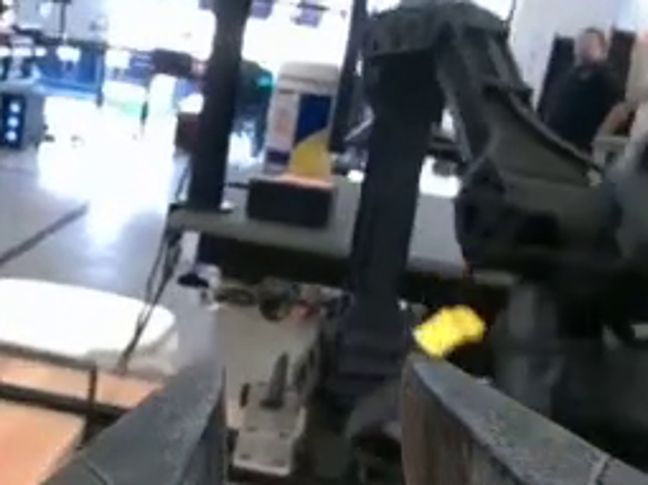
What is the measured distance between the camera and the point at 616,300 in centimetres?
39.1

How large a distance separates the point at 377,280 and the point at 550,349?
0.978 ft

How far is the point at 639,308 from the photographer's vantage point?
1.267 ft

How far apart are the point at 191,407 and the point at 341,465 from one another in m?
0.642

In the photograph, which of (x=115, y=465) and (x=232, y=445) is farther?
(x=232, y=445)

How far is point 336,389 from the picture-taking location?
69.7 centimetres

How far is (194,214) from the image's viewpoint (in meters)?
1.051

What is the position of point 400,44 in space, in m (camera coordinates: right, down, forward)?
(0.054, -0.147, 0.622)

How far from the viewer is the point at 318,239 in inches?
39.32

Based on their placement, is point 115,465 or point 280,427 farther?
point 280,427

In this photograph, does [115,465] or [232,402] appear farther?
[232,402]

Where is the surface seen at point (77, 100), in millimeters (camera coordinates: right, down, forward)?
(-1496, -857, 4864)

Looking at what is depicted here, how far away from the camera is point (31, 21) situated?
4.751m

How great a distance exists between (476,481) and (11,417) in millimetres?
410

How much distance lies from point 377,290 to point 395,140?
12.4cm

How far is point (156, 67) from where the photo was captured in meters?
4.901

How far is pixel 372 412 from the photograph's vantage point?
68.5 cm

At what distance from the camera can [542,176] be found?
0.469 meters

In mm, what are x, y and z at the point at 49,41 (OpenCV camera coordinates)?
(-1642, -1194, 4786)

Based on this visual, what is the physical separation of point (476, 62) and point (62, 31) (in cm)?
467.6
